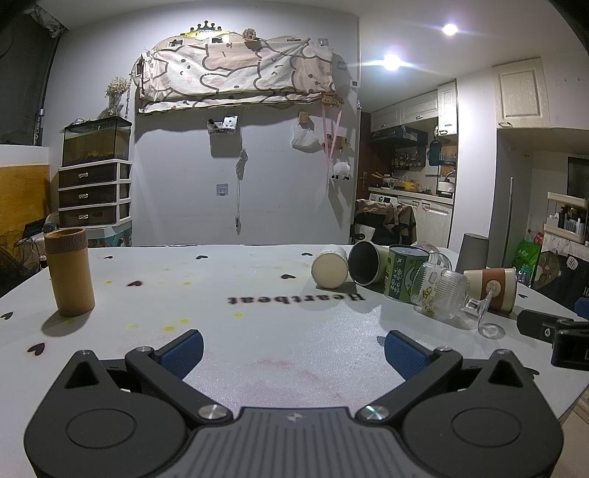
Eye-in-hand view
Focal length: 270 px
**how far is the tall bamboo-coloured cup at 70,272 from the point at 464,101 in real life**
roughly 238.8 centimeters

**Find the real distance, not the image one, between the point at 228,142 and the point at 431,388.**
roughly 129.1 centimeters

